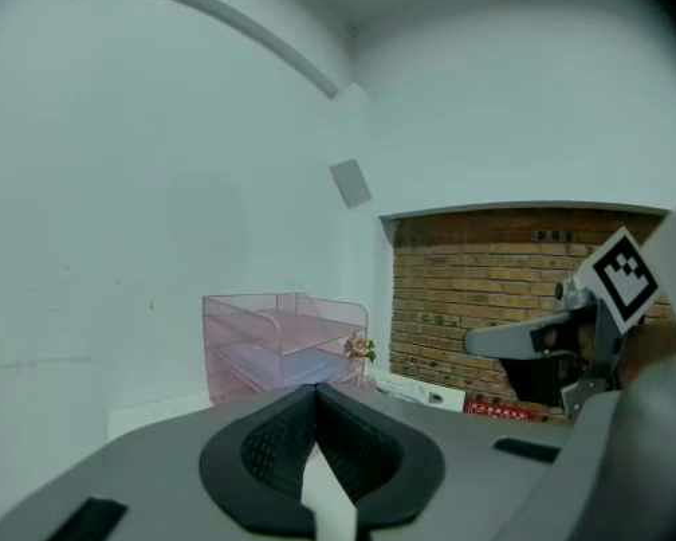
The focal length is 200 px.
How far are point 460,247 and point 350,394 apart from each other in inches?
39.72

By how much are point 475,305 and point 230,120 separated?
119.3 cm

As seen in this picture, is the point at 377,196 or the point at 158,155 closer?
the point at 158,155

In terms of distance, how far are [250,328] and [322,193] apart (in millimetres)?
741

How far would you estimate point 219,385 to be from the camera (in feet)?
1.213

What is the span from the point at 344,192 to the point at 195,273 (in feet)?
2.562

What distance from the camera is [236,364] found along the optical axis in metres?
0.316

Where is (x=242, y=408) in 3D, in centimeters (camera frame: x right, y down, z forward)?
(-4.0, 6.0, 6.9)

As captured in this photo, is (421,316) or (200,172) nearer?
(200,172)

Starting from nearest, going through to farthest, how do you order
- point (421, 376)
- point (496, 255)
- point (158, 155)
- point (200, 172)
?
point (158, 155) → point (200, 172) → point (496, 255) → point (421, 376)

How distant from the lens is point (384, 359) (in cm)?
103.2

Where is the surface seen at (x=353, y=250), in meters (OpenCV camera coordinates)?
(0.076, -0.099, 0.995)

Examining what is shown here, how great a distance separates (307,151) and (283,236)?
1.378 ft

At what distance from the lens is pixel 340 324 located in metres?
0.431

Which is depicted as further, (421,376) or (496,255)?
(421,376)

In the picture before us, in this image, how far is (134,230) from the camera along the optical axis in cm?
32.9

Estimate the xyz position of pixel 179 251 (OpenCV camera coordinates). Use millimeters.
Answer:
(-391, -55, 416)

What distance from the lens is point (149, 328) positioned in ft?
1.132

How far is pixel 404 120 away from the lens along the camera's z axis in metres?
0.920

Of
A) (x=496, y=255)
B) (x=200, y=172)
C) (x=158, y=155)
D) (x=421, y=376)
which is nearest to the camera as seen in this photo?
(x=158, y=155)

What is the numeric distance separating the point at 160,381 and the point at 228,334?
0.282m

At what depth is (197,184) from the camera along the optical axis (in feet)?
1.487

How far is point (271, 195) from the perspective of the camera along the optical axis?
656 millimetres
